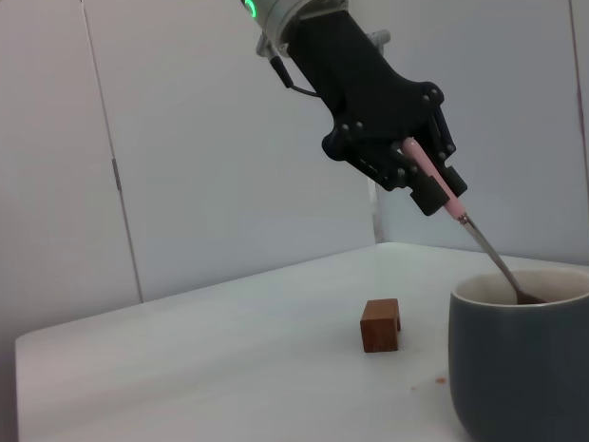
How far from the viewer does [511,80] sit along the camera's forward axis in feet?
2.284

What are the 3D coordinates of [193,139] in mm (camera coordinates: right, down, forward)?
(-146, -118, 837)

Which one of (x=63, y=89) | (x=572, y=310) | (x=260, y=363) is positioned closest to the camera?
(x=572, y=310)

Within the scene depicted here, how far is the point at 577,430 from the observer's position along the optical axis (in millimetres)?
288

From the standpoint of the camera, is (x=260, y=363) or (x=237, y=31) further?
(x=237, y=31)

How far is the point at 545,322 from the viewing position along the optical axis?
0.944ft

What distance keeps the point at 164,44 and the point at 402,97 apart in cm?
53.7

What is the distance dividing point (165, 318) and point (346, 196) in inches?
14.85

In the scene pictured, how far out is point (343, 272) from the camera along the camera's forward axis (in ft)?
2.688

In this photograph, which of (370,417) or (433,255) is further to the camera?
(433,255)

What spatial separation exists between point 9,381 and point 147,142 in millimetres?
360

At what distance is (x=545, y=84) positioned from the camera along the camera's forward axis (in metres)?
0.659

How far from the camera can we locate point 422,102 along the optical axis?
36.8 cm

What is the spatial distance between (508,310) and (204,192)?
0.612 meters

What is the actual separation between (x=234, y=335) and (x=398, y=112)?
0.333 metres

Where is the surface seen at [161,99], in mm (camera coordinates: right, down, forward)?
(-187, -170, 814)

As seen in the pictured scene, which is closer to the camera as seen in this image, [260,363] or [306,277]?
[260,363]

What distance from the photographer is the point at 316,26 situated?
36.3 cm

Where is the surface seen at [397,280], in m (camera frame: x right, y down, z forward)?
(0.131, 0.076, 0.726)

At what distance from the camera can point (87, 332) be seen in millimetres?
706

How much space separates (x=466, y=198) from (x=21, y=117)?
0.598 meters

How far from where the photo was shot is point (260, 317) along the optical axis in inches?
25.87

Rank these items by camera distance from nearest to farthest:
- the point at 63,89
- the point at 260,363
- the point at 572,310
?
the point at 572,310 < the point at 260,363 < the point at 63,89
